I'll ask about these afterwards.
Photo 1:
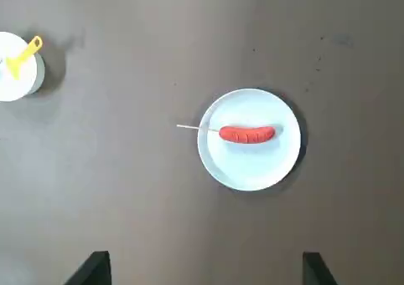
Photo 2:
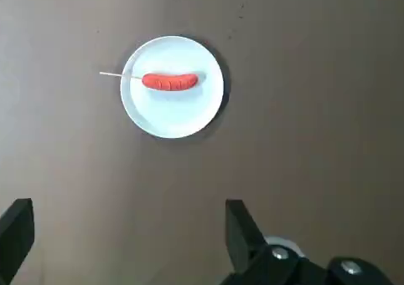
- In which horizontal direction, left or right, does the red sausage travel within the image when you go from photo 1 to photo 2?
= left
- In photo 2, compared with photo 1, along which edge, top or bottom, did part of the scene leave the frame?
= top
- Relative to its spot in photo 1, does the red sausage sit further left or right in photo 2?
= left
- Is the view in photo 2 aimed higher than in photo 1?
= no
